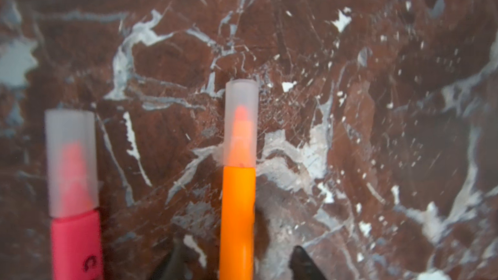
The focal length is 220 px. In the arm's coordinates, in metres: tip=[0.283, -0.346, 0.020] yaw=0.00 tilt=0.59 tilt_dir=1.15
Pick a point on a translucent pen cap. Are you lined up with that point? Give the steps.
Translucent pen cap: at (70, 130)
Where the gripper would land: (236, 258)
Gap right in the image ~ -0.064 m
Gap up in the image ~ 0.051 m
Image right, in the arm's axes = (cos(yaw), sin(yaw)) = (cos(0.00), sin(0.00)) = (1.000, 0.000)
Image up, in the arm's axes = (-sin(yaw), cos(yaw)) = (0.000, 1.000)
Move = gap right * image right + gap up * image up = -0.064 * (1.000, 0.000) + 0.051 * (0.000, 1.000) = (-0.064, 0.051) m
Target = tip + move = (0.283, -0.346) + (-0.064, 0.051) = (0.219, -0.295) m
Length of the move = sqrt((-0.064)**2 + 0.051**2) = 0.082 m
Lined up (within 0.02 m)? 0.082 >= 0.02, so no
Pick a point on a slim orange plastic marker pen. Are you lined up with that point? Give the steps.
Slim orange plastic marker pen: at (241, 89)
Where the gripper would land: (236, 258)
Gap right in the image ~ 0.002 m
Gap up in the image ~ 0.070 m
Image right, in the arm's axes = (cos(yaw), sin(yaw)) = (cos(0.00), sin(0.00)) = (1.000, 0.000)
Image up, in the arm's axes = (-sin(yaw), cos(yaw)) = (0.000, 1.000)
Move = gap right * image right + gap up * image up = 0.002 * (1.000, 0.000) + 0.070 * (0.000, 1.000) = (0.002, 0.070) m
Target = tip + move = (0.283, -0.346) + (0.002, 0.070) = (0.285, -0.276) m
Length of the move = sqrt(0.002**2 + 0.070**2) = 0.070 m
Lined up (within 0.02 m)? 0.070 >= 0.02, so no
